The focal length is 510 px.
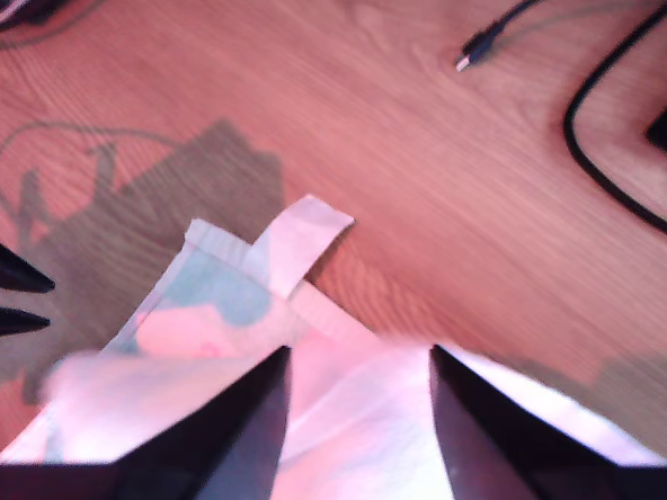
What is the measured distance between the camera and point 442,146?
9.28 inches

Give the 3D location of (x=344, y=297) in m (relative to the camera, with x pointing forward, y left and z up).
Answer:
(0.220, -0.005, -0.021)

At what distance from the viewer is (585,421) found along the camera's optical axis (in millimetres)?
176

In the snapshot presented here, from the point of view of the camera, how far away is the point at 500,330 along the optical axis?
0.196 metres

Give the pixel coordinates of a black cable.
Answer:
[599, 177]

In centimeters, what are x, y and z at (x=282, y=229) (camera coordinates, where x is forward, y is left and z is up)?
(23.2, 2.3, 0.9)

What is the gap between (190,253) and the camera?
0.797 feet

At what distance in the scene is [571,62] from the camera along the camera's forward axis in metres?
0.235

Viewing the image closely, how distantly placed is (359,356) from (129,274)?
0.408 ft

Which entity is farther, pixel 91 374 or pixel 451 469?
pixel 91 374

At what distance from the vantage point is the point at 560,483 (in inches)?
2.56

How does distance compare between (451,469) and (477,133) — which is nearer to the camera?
(451,469)

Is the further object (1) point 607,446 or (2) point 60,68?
(2) point 60,68

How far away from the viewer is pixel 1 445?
0.236 meters

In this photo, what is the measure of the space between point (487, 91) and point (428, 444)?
0.161m

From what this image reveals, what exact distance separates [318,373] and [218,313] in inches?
2.19

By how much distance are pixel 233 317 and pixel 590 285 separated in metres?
0.149

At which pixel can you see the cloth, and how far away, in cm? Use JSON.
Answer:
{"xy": [356, 422], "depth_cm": 19.8}

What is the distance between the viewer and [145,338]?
0.238 meters
